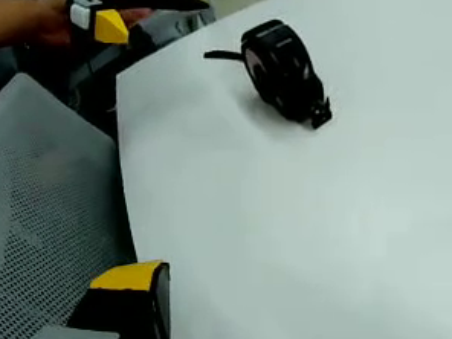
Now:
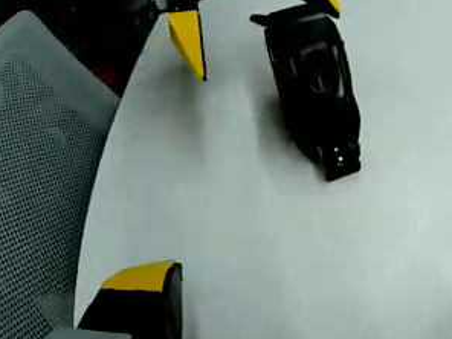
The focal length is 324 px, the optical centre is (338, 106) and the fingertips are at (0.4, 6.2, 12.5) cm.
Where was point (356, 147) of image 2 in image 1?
[325, 102]
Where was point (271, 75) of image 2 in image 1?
[247, 80]
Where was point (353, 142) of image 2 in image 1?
[321, 99]
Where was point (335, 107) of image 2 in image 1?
[306, 82]
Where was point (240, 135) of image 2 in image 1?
[237, 130]
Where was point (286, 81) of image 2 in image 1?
[268, 71]
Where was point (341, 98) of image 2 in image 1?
[307, 77]
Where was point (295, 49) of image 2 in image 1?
[272, 45]
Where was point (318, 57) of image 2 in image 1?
[289, 47]
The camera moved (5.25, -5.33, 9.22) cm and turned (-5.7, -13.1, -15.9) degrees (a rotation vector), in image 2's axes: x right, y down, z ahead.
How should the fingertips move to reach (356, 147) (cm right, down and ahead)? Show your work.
Same point in image 1: (325, 102)
Lens distortion: small
Corrected for the turn = (325, 102) rotated by (5.7, 13.1, 15.9) degrees = (405, 76)
Parallax in y = 76 - 147 = -71 px
Pixels from centre = 76 - 106 = -30 px
Depth = (focal length * move down - pixels from centre * move ahead) / parallax = (324 * (-5.33) - (-30) * 9.22) / (-71) = (-1726.92 - (-276.6)) / (-71) = -1450.32 / (-71) = 20.4 cm
Right of the camera = (x - centre x) * depth / focal length = (356 - 338) * 20.4 / 324 = 1.1 cm
Down from the camera = (y - centre y) * depth / focal length = (147 - 106) * 20.4 / 324 = 2.6 cm
Offset = (right, down, depth) - fingertips = (1.1, 2.6, 20.4) - (0.4, 6.2, 12.5) = (0.7, -3.6, 7.9) cm
Is that point where the fingertips would close? no
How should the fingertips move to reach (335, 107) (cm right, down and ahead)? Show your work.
Same point in image 1: (306, 82)
Lens distortion: small
Corrected for the turn = (306, 82) rotated by (5.7, 13.1, 15.9) degrees = (392, 52)
Parallax in x = 392 - 335 = 57 px
Pixels from centre = 392 - 338 = 54 px
Depth = (focal length * move right - pixels from centre * move ahead) / parallax = (324 * 5.25 - 54 * 9.22) / 57 = (1701 - 497.88) / 57 = 1203.12 / 57 = 21.1 cm
Right of the camera = (x - centre x) * depth / focal length = (335 - 338) * 21.1 / 324 = -0.2 cm
Down from the camera = (y - centre y) * depth / focal length = (107 - 106) * 21.1 / 324 = 0.1 cm
Offset = (right, down, depth) - fingertips = (-0.2, 0.1, 21.1) - (0.4, 6.2, 12.5) = (-0.6, -6.1, 8.6) cm
Is that point where the fingertips would close? no
